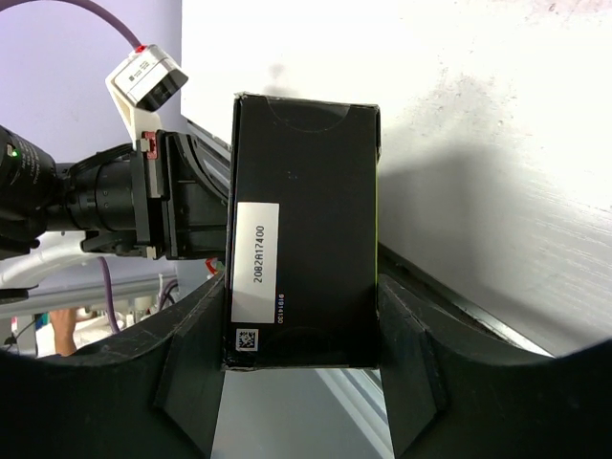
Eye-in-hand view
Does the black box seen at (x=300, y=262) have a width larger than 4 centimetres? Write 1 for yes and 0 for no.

1

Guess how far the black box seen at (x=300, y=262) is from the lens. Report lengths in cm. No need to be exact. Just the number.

13

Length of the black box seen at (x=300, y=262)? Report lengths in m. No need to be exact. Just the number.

0.09

